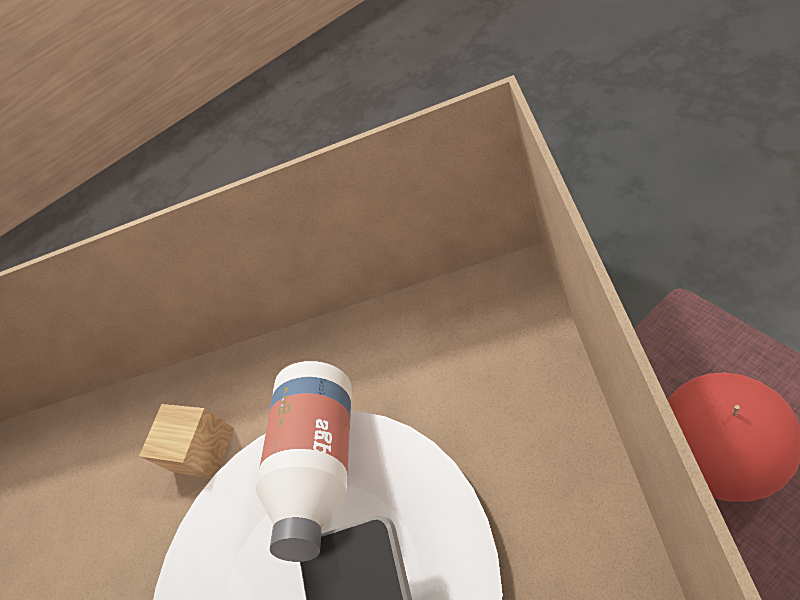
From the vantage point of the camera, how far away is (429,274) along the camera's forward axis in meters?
0.511

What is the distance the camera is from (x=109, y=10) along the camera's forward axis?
68.8 cm

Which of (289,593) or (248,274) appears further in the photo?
(248,274)

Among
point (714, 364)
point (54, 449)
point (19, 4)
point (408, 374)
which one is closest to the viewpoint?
point (714, 364)

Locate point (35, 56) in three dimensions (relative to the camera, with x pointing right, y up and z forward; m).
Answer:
(-0.425, 0.284, 0.683)

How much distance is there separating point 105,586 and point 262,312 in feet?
0.809

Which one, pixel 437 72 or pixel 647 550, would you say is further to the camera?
pixel 437 72

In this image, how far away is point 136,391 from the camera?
55.8 centimetres

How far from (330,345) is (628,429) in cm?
26.2

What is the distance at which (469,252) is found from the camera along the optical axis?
1.627 feet

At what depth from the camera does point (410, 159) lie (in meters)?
0.406

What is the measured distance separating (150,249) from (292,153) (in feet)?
0.950

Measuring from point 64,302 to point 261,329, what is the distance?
15.9 cm

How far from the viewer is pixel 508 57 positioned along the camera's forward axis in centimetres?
65.3

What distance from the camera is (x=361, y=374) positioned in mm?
487

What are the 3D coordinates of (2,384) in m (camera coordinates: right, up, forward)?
(-0.370, -0.079, 0.545)

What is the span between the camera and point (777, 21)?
0.553 m

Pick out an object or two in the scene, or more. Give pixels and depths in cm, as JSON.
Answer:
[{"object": "block", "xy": [187, 441], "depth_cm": 45.3}]
